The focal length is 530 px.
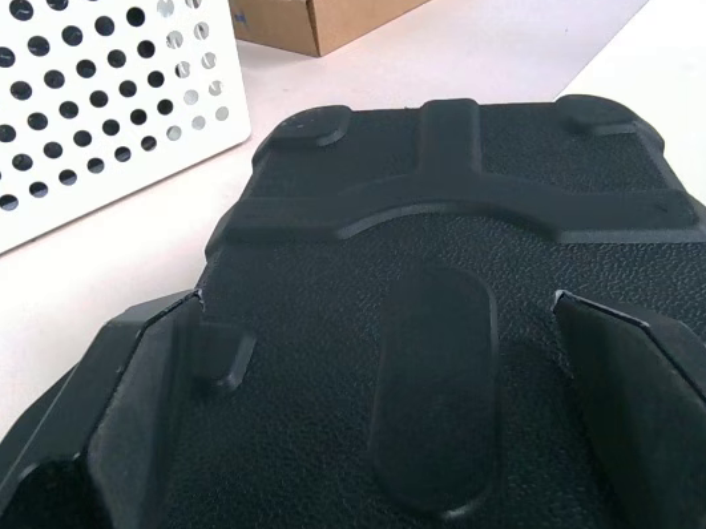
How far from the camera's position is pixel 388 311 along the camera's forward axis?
0.108 metres

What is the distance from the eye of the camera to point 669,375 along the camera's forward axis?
6.9cm

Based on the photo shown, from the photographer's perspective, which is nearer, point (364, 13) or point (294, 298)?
point (294, 298)

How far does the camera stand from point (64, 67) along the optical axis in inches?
9.03

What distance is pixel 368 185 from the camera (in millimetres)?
139

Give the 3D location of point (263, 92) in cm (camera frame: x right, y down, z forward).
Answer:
(-5.7, -11.0, 33.9)

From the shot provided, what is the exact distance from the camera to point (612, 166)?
0.451 feet

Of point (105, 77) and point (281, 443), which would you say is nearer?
point (281, 443)

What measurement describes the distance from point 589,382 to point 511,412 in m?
0.014

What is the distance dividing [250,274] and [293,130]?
68 millimetres

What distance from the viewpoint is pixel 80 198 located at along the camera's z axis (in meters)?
0.255

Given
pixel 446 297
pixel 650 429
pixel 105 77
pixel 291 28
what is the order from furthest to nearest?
pixel 291 28
pixel 105 77
pixel 446 297
pixel 650 429

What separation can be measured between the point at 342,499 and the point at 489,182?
8.6 centimetres

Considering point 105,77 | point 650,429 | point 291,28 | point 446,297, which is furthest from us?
point 291,28

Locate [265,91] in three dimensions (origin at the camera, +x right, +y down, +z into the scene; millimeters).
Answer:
(-56, -111, 339)

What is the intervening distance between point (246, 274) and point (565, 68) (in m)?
0.280

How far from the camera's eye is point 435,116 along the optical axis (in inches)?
6.60

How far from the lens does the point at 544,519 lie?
0.252 feet

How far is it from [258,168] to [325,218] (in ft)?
0.150

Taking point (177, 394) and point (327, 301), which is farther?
point (327, 301)

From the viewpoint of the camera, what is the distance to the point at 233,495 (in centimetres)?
8.2

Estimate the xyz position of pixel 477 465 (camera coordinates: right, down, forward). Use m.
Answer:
(0.020, 0.032, 0.083)
